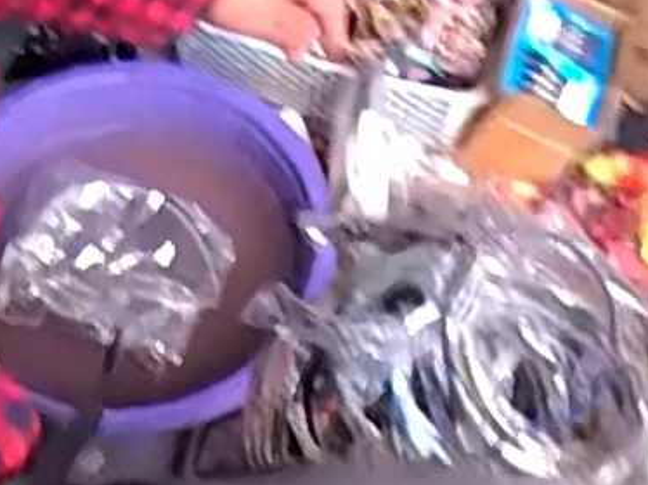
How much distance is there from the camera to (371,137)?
84.3 cm

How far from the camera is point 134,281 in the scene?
84.0cm

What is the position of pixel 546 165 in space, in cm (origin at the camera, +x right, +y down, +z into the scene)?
(18.7, -6.6, 95.0)

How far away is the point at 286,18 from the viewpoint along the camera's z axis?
1.992ft

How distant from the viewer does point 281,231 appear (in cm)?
86.2

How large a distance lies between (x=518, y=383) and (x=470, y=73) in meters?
0.289

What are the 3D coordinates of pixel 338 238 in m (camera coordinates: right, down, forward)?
(0.011, -0.004, 0.835)

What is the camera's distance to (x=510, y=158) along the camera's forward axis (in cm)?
96.1

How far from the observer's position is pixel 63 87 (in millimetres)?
886

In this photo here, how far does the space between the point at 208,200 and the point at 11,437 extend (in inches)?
20.90

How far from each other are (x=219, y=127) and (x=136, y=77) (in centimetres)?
8.1

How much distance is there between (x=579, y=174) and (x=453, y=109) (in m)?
0.120

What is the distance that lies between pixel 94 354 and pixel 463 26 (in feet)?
1.384

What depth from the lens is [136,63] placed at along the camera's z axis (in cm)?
90.6

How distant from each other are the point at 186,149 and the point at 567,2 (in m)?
0.358

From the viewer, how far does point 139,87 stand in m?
0.885

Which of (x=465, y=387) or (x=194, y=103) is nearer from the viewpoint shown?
(x=465, y=387)

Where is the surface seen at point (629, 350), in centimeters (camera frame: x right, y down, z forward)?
(20.1, 7.0, 75.7)

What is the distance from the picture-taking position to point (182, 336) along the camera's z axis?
816 mm

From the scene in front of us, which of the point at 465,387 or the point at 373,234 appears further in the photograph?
the point at 373,234
